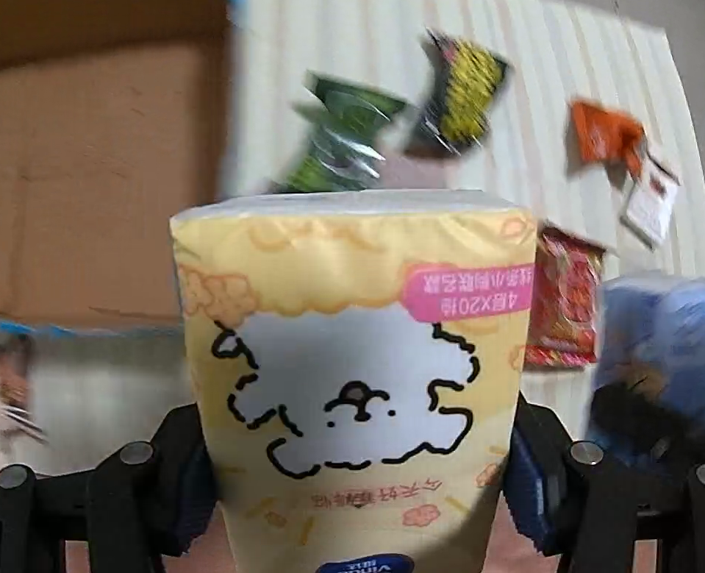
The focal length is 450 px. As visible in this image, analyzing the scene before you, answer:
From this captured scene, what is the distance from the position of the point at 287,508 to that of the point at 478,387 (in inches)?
1.85

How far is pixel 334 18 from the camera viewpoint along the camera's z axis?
14.11 inches

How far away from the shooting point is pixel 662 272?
15.45 inches

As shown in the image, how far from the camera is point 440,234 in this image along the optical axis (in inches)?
2.85

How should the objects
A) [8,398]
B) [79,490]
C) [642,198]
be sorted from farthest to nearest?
[642,198] > [8,398] > [79,490]

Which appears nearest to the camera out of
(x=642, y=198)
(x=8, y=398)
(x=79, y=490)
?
(x=79, y=490)

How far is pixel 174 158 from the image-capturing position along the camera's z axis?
0.33 m

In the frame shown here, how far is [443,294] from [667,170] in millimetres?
480

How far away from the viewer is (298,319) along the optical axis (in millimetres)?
74

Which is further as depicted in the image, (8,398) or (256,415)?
(8,398)

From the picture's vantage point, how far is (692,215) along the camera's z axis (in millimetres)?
403

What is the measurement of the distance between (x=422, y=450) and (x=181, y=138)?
32.9cm

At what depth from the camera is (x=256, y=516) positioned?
0.09 m

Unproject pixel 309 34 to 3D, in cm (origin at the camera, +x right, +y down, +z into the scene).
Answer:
(-4.0, -22.3, 35.5)

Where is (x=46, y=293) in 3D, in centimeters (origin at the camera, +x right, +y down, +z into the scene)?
(-25.5, 1.2, 31.4)

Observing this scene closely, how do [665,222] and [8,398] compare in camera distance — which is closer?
[8,398]

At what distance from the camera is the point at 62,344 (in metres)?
0.32

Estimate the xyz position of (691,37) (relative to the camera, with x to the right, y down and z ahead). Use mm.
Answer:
(1433, -997, 1266)

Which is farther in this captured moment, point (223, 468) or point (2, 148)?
point (2, 148)

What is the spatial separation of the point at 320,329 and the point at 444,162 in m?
0.32

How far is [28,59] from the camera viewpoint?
31.3cm

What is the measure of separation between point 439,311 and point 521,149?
1.164 ft

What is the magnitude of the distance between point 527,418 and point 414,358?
0.04 m
